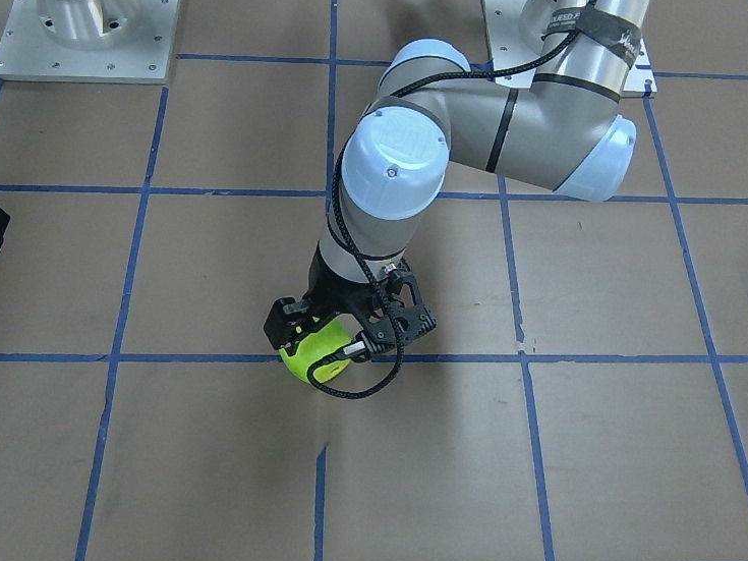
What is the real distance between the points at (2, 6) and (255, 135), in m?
0.48
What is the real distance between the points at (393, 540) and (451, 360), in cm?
21.6
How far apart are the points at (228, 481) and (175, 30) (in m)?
0.70
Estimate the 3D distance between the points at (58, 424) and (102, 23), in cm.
59.0
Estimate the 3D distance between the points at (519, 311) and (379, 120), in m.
0.44
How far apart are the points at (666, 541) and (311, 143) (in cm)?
66.8
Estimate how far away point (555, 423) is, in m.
0.83
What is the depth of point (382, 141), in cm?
51.6
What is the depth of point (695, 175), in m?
1.02
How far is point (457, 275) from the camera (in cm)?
91.9
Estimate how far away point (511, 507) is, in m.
0.78
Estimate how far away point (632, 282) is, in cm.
92.1
